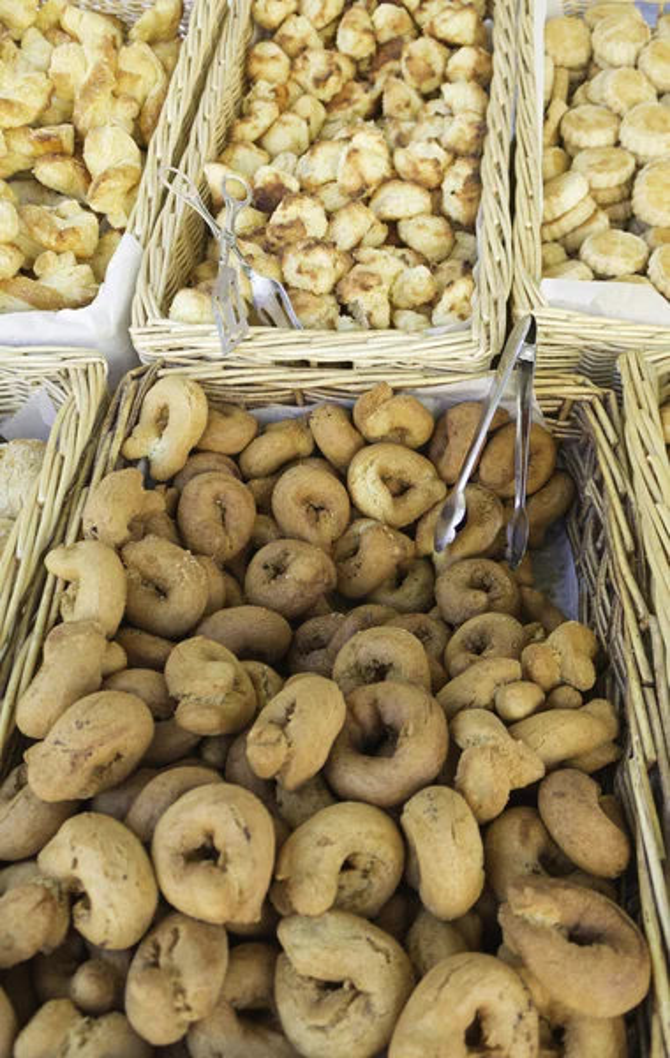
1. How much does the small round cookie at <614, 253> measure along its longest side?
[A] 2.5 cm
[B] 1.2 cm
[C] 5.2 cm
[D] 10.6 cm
C
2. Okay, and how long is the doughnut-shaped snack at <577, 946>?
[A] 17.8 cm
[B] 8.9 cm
B
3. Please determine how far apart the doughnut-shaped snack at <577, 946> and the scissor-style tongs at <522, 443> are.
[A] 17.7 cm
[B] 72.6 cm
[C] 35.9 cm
C
